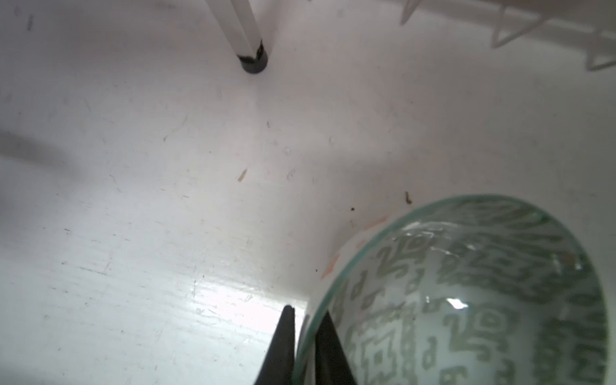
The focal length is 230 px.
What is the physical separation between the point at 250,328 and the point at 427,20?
0.196 metres

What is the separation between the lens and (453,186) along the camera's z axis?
131 mm

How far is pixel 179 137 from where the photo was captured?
132 mm

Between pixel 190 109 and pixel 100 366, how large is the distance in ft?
0.505

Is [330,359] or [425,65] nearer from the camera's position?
[330,359]

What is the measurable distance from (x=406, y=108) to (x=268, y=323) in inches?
5.59

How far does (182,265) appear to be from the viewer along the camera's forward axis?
5.29 inches

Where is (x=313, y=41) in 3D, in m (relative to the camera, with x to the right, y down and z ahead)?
(0.003, -0.082, 0.129)

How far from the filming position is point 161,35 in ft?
0.430

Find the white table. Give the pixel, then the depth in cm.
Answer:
(140, 197), 13.3 cm

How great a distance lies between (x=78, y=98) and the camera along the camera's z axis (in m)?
0.133

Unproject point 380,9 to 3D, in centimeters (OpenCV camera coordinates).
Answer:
(4.1, -9.8, 12.8)

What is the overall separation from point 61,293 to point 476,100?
26.7cm

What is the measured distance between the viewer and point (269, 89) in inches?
5.13

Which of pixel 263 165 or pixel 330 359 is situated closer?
pixel 330 359

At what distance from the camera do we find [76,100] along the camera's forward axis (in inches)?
5.23

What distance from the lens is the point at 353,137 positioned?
0.131 meters

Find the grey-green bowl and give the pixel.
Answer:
(473, 295)
